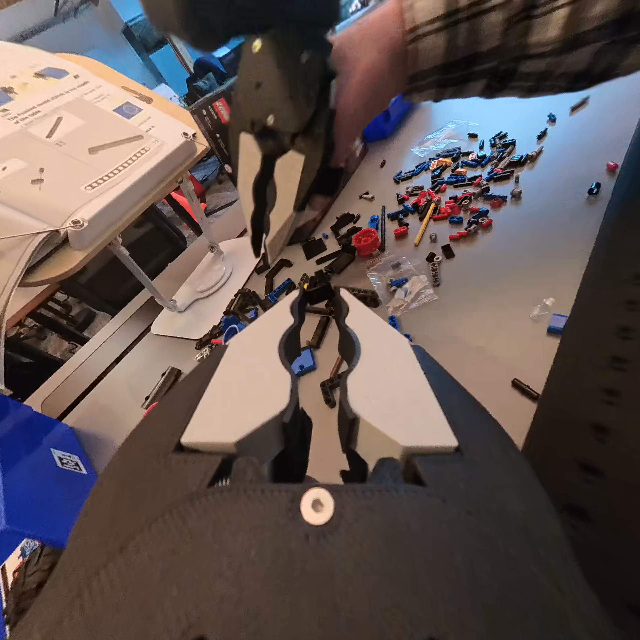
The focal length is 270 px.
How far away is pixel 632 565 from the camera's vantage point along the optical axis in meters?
0.108

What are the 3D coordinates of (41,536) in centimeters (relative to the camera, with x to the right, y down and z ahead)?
(-17.3, 13.5, 16.7)

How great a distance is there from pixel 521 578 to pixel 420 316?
0.713ft

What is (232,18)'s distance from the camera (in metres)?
0.124

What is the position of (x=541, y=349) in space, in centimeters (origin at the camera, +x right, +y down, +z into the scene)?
(15.4, 2.1, 18.7)

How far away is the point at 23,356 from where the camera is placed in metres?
1.507

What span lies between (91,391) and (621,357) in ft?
2.019

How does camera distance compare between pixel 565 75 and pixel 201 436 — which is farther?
pixel 565 75

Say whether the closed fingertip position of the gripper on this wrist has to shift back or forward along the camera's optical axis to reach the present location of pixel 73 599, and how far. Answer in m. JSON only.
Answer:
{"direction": "back", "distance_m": 0.110}

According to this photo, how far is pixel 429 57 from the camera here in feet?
0.633

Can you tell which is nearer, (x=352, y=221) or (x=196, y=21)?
(x=196, y=21)

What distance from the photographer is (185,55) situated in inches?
181.61

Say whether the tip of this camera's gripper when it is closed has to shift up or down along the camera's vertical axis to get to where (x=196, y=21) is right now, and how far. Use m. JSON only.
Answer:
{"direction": "up", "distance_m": 0.114}

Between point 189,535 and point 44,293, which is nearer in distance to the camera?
point 189,535

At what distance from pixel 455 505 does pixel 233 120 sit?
273 millimetres

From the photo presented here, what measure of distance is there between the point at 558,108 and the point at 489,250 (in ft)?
0.859

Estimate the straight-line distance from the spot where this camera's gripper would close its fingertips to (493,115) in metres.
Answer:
0.458

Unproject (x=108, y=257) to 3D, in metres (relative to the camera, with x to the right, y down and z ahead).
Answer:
(-0.954, -0.280, 1.209)

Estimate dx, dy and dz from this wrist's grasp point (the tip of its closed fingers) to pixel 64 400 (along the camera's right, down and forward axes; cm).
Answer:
(-41.3, 14.6, 28.1)

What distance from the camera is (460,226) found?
292 mm

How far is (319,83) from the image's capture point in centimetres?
16.9

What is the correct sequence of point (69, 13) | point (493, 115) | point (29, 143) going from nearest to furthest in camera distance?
point (29, 143), point (493, 115), point (69, 13)

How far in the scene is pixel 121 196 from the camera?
29.5cm

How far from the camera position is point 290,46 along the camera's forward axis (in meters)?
0.169

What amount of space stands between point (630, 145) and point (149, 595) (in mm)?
428

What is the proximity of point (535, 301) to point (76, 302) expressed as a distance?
12.918 ft

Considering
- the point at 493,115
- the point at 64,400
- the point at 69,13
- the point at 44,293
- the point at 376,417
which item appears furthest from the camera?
the point at 69,13
